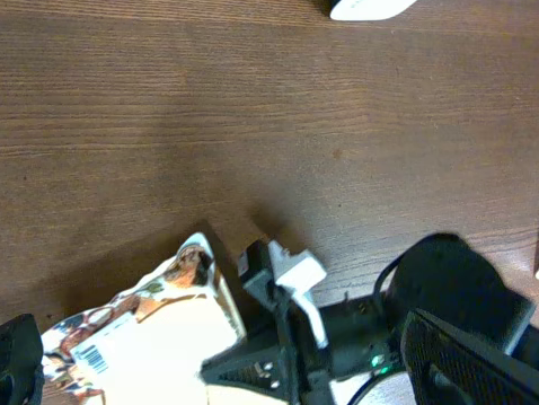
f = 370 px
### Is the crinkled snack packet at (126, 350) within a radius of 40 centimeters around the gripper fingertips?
yes

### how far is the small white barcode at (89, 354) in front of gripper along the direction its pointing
12.8 centimeters

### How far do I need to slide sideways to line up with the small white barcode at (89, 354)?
left by 10.3 centimeters

